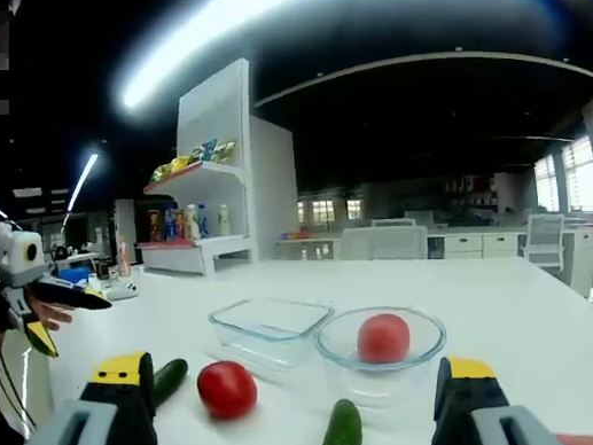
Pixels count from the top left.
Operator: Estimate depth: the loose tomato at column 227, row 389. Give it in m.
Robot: roughly 0.20 metres
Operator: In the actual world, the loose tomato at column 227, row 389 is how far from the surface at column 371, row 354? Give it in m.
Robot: roughly 0.18 metres
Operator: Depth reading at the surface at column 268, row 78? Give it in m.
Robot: roughly 2.82 metres
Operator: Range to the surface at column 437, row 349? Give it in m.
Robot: roughly 0.20 metres
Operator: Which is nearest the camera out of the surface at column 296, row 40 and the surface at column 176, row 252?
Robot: the surface at column 176, row 252
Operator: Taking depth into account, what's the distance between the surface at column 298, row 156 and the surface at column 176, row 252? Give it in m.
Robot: roughly 3.60 metres
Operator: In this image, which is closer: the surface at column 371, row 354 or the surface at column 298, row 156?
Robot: the surface at column 371, row 354
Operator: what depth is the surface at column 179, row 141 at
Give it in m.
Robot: roughly 1.67 metres
